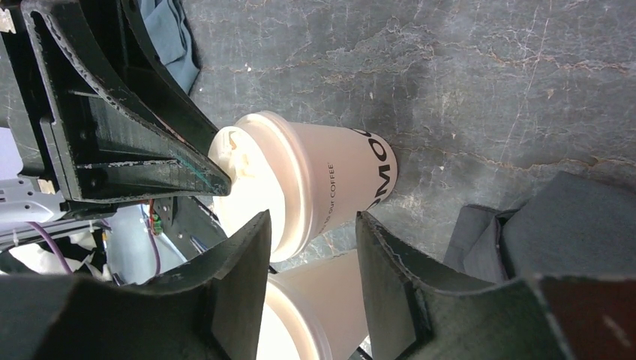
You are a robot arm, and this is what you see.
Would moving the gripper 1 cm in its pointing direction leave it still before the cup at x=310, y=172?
yep

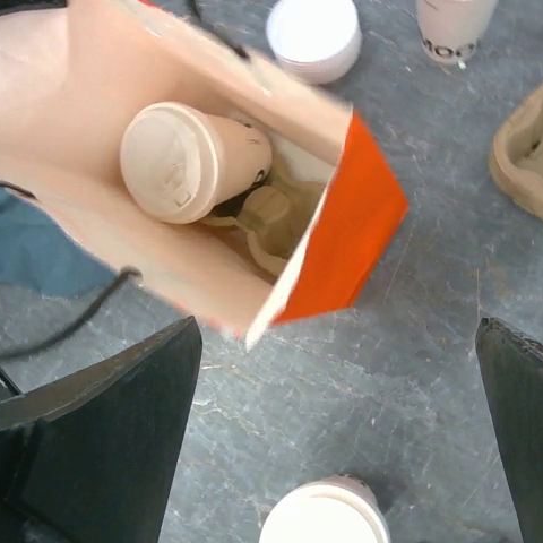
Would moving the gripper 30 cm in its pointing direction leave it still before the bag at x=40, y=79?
nope

